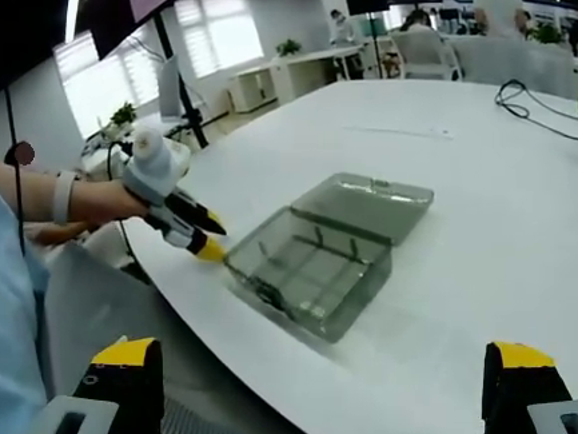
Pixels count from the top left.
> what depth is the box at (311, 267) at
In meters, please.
Approx. 0.336 m.
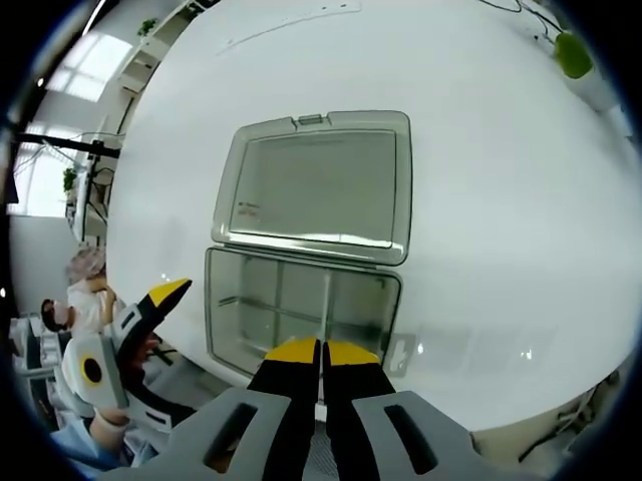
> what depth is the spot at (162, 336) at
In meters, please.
Approx. 0.281 m.
